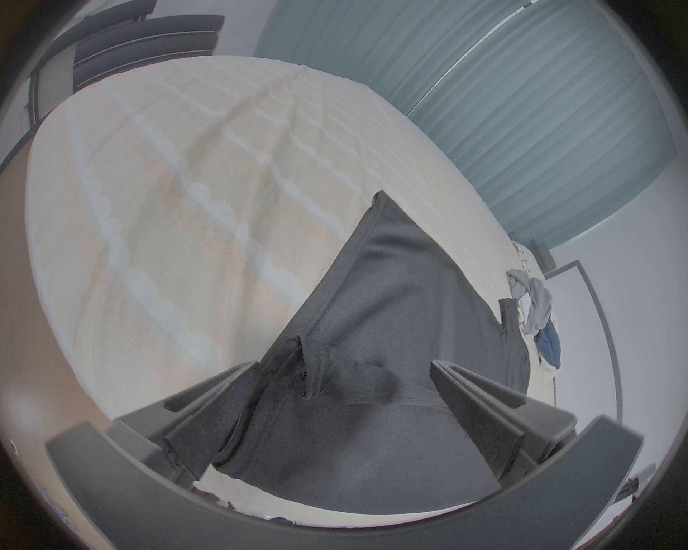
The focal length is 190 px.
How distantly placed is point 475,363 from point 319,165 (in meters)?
0.337

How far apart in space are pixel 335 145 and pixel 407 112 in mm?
1387

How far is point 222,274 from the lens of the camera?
0.354ft

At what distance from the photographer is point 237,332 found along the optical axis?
0.100m

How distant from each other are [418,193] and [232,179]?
322mm

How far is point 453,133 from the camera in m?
1.024

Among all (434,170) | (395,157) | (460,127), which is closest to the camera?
(395,157)

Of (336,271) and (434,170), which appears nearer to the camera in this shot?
(336,271)

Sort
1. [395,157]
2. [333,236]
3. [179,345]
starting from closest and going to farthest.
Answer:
[179,345], [333,236], [395,157]

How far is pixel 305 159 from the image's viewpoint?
0.644 feet

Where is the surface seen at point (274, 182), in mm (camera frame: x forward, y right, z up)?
(159, -64, 88)

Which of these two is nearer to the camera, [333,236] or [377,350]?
[377,350]

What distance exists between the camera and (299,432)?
0.288 feet

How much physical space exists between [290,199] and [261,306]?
103 mm

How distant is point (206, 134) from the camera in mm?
134

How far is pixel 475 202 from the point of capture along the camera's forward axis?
0.712 meters

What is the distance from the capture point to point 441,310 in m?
0.210

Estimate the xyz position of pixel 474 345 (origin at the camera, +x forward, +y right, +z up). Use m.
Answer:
(0.227, 0.194, -0.104)

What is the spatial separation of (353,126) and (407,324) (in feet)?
1.262

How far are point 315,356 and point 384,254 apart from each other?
126mm

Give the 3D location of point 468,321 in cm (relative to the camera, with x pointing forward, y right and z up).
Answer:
(23.9, 18.8, -6.9)

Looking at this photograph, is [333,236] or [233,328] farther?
[333,236]

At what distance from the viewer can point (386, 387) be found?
0.124m
